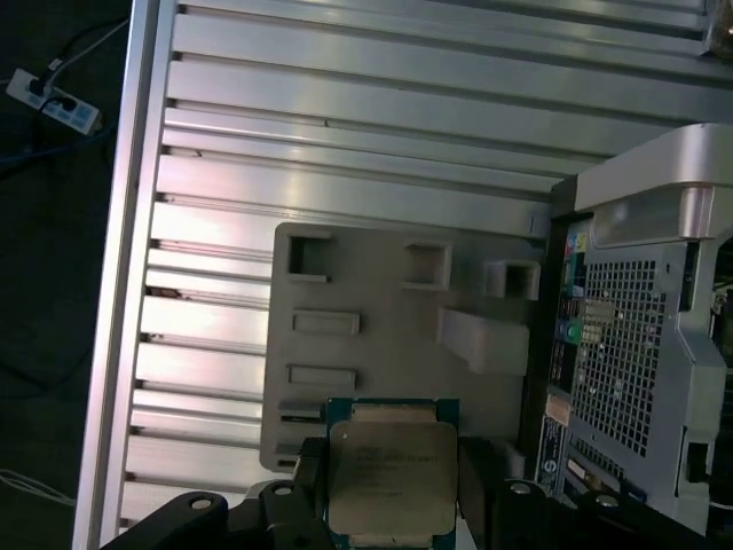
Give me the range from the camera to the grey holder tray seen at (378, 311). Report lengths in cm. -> Approximately 37.8 cm.
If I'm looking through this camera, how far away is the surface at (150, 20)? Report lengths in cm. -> It's roughly 37.5 cm from the lens.
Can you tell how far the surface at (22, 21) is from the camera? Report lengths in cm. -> Close to 115.1 cm.
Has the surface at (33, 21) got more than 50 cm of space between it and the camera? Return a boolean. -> True
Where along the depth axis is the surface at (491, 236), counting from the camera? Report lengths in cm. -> I'd estimate 38.9 cm.
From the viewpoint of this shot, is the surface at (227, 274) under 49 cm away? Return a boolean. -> True
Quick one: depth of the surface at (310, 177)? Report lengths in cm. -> 38.1 cm, roughly.
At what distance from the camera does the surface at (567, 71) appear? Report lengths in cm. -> The surface at (567, 71) sits about 38.7 cm away.
